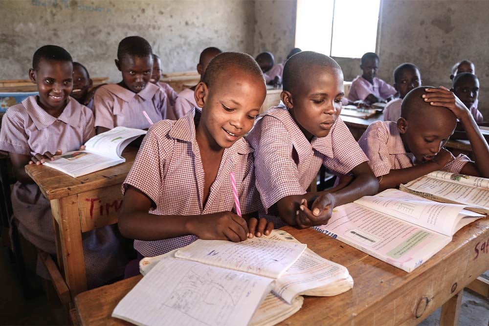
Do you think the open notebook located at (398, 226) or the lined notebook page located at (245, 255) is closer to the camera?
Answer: The lined notebook page
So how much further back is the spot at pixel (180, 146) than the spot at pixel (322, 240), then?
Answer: 15 cm
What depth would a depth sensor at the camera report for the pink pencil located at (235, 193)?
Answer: 106 cm
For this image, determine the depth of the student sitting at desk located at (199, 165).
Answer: 114 cm
